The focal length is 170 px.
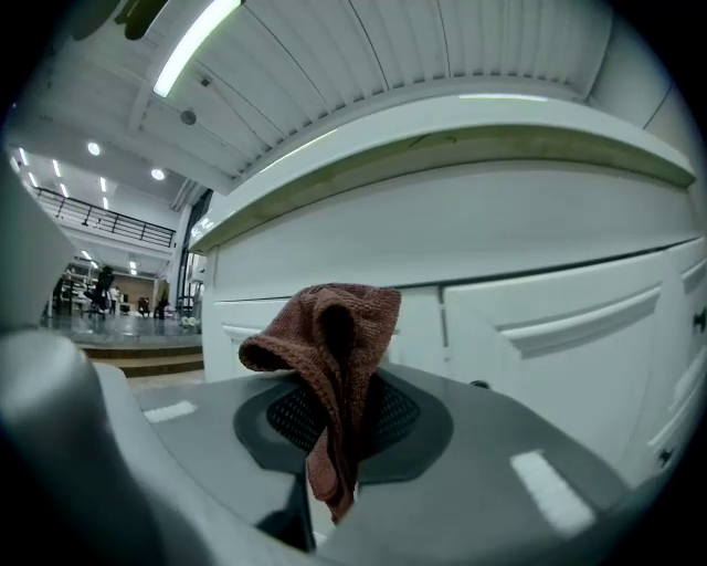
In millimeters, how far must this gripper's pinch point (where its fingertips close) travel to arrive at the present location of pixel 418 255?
86

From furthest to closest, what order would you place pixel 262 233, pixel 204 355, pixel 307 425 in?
pixel 204 355, pixel 262 233, pixel 307 425

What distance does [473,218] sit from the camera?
3.95 inches

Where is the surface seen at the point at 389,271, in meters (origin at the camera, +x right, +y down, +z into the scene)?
(0.026, -0.004, 0.120)

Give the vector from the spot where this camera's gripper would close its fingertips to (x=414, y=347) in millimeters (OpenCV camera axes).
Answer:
(49, -4, 0)

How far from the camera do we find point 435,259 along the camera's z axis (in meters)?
0.11

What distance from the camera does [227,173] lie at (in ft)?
7.22

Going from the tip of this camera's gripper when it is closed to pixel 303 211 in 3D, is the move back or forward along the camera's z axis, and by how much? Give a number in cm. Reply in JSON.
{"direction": "forward", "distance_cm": 5.4}

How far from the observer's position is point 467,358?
9.0 centimetres

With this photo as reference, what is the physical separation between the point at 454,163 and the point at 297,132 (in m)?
2.62

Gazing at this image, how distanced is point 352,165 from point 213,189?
3.44 m

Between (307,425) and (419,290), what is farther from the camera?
(419,290)

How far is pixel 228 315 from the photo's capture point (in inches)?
7.49

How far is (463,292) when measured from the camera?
98 mm

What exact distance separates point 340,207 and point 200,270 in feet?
13.20

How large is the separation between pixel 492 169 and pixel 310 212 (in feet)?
0.54

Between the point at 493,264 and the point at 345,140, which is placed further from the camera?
the point at 345,140

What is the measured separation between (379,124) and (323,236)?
0.347ft

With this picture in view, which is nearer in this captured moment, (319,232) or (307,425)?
(307,425)

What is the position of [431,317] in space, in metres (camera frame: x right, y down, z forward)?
(0.053, 0.028, 0.106)

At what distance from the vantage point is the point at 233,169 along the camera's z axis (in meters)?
2.18

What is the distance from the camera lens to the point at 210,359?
0.669 feet

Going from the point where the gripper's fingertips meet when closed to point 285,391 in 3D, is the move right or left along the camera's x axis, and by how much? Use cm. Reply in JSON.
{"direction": "left", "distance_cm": 2.2}

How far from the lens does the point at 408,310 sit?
0.11 meters

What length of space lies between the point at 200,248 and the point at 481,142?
1.294ft

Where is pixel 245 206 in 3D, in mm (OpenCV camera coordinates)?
(-118, -78, 157)

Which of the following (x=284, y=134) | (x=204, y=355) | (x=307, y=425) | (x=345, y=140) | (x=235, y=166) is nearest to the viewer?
(x=307, y=425)
